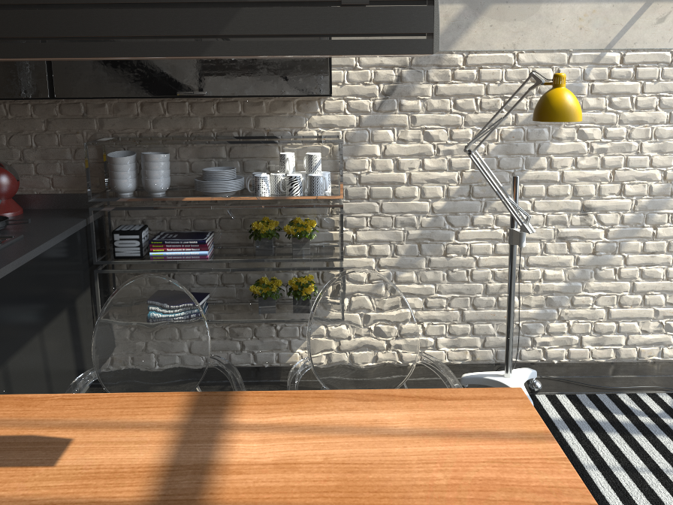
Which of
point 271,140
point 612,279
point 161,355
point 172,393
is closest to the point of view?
point 172,393

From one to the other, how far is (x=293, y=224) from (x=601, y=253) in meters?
1.70

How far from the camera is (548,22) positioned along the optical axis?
11.0 ft

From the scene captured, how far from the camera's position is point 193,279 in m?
3.63

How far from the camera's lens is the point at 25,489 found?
1.44m

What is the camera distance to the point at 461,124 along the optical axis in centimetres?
348

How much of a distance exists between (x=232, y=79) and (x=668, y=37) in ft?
7.37

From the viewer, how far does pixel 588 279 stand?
12.2 ft

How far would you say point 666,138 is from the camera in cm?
353

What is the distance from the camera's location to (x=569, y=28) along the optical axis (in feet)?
11.0

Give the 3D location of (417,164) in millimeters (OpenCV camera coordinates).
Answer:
(435, -472, 3532)

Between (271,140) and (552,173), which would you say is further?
(552,173)

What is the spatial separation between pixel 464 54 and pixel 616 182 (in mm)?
1080

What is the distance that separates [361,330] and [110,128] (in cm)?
197

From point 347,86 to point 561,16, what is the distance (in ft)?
3.76

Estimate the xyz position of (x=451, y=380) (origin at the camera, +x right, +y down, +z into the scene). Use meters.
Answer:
(0.35, 0.39, 2.08)

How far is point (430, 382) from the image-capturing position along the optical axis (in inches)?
142

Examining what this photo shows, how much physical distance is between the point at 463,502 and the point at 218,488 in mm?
512

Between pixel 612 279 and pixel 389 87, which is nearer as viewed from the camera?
pixel 389 87

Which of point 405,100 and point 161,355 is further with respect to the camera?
point 405,100

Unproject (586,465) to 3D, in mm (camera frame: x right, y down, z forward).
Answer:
(1035, 877, 2822)

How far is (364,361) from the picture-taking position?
2242mm

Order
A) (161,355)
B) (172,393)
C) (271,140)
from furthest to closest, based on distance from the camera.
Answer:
(271,140)
(161,355)
(172,393)
